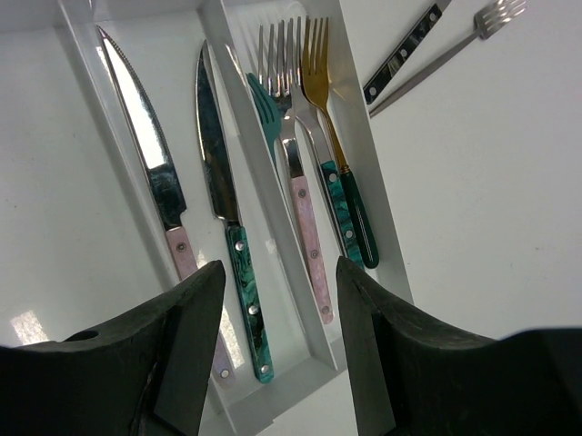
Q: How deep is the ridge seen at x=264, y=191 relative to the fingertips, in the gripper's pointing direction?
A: About 9.7 cm
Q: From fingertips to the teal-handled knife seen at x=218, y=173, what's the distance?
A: About 10.8 cm
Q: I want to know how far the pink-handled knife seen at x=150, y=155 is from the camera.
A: About 21.5 cm
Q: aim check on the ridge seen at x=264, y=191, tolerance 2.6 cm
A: No
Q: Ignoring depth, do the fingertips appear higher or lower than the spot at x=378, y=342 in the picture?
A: Higher
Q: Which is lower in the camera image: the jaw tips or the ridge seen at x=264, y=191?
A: The jaw tips
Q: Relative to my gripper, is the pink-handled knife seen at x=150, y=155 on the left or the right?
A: Left
